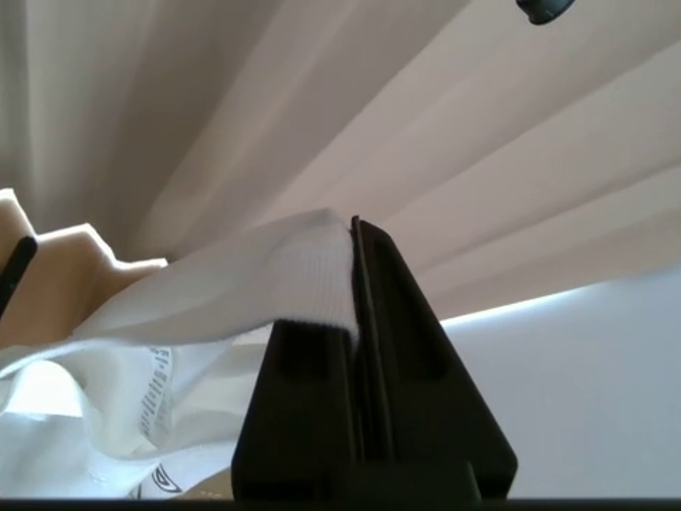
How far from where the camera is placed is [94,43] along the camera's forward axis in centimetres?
59.2

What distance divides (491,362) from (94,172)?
0.931 m

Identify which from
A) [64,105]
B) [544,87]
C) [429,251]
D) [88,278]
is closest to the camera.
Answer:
[544,87]

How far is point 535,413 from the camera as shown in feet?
2.997

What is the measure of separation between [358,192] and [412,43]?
298 millimetres

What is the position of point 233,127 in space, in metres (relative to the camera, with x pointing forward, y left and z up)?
(0.700, 0.167, 0.197)

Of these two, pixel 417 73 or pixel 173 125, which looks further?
pixel 173 125

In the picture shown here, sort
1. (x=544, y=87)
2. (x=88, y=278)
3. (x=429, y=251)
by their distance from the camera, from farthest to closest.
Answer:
(x=88, y=278) → (x=429, y=251) → (x=544, y=87)

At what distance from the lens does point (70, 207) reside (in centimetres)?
103.1

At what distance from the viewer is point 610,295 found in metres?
0.871

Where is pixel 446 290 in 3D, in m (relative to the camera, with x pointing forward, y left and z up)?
(1.036, -0.225, -0.075)

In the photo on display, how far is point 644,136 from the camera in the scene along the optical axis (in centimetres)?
57.3

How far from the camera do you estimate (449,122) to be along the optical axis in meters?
0.609

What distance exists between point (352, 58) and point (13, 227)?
98.0 centimetres

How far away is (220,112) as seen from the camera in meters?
0.679

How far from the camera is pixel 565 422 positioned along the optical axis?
0.862 metres

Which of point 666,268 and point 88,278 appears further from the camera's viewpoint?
point 88,278

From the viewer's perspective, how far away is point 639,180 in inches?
25.13

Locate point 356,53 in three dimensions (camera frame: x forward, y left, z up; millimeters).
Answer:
(545, -17, 237)

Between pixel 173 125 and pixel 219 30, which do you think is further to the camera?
pixel 173 125

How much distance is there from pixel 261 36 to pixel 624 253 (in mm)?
657

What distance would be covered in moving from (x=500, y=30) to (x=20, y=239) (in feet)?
3.708

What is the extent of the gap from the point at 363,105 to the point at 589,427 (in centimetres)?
66.6
